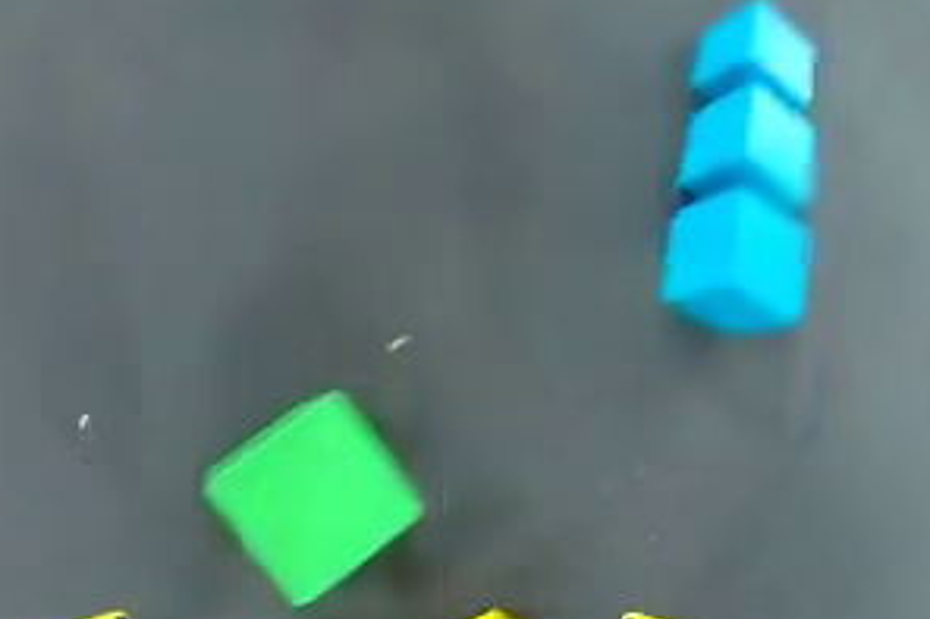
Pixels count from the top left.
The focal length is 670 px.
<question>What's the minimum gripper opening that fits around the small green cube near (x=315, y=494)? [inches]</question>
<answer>1.3 inches</answer>
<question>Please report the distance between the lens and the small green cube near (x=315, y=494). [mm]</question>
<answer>122 millimeters</answer>
